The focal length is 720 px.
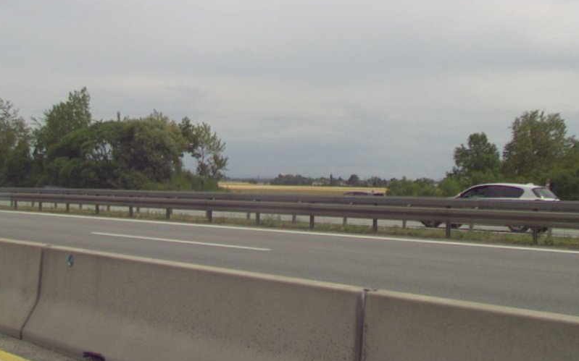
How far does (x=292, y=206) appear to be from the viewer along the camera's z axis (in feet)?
66.2

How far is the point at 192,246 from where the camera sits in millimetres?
15656

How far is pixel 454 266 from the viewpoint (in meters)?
12.5

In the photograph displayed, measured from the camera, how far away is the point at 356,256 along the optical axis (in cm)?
1392

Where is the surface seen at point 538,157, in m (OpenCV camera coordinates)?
(23.93, -2.27, 74.57)

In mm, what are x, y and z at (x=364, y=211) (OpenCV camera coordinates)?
(1859, 760, 18779)

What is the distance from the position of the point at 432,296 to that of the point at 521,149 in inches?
2540

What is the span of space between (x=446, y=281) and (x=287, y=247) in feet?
17.4

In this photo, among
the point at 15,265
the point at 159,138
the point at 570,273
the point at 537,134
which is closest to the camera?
the point at 15,265

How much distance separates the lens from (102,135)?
228 feet

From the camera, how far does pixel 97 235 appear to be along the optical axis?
18038mm

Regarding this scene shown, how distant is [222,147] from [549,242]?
190 ft

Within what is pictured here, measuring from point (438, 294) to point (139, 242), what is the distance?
8713mm

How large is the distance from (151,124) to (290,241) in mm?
58601

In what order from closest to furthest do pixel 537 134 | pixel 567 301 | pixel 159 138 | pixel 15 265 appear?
pixel 15 265 → pixel 567 301 → pixel 159 138 → pixel 537 134

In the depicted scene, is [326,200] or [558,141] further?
[558,141]

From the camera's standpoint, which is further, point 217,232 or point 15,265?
point 217,232

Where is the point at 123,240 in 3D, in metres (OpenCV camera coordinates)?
(-3.93, 1.39, 16.76)

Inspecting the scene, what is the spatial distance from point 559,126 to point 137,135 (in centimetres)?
4004

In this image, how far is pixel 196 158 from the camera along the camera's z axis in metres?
77.3

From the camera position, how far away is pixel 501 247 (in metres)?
16.2

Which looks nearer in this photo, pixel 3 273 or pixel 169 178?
pixel 3 273

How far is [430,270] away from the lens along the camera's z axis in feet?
39.1
